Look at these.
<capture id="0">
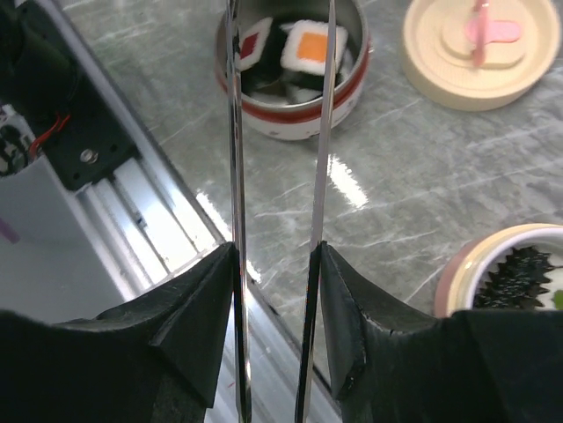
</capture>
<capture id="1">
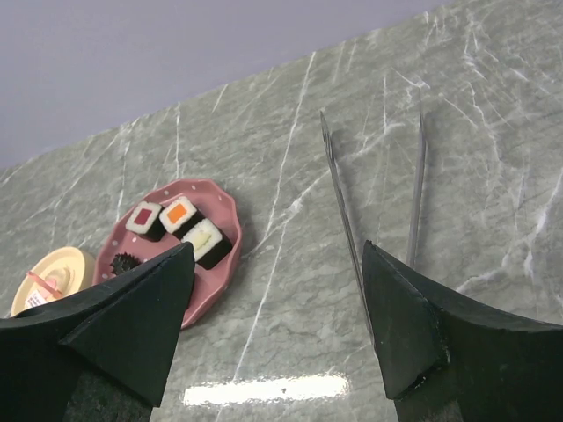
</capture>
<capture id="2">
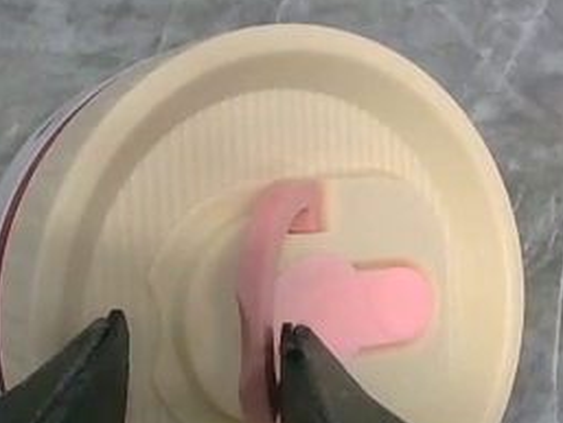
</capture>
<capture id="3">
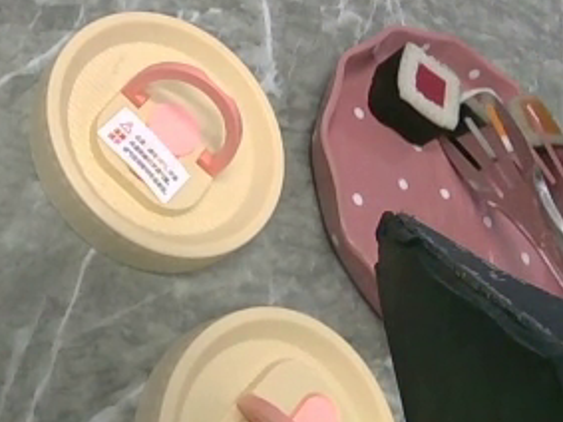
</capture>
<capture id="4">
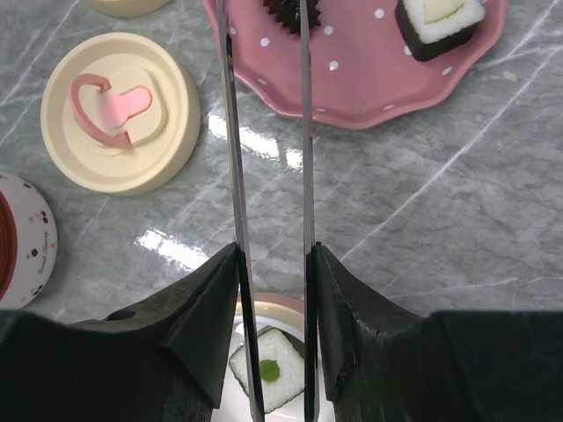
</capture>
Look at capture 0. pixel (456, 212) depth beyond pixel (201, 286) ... 16.5 cm
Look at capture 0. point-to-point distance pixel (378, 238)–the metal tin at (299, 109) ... 11.3 cm
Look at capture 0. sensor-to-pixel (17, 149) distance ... 30.8 cm
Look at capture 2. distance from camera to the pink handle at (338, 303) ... 17.3 cm
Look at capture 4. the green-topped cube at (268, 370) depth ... 20.6 cm
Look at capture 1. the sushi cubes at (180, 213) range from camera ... 39.4 cm
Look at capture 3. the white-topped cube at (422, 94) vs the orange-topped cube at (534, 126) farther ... the orange-topped cube
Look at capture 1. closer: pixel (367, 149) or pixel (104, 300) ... pixel (104, 300)
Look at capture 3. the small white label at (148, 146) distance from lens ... 31.7 cm
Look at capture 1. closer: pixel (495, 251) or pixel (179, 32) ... pixel (495, 251)
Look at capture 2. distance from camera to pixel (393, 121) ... 18.7 cm
